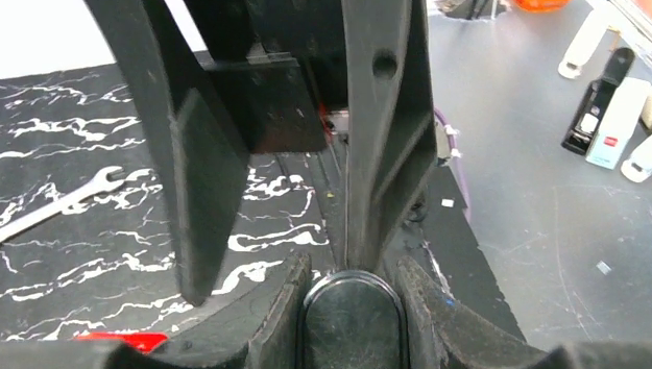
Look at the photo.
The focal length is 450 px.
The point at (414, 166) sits 17 cm from the camera.
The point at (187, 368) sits 5 cm from the camera.
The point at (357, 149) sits 14 cm from the camera.
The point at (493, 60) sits 67 cm from the camera.
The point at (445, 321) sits 9 cm from the camera.
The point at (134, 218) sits 50 cm from the camera.
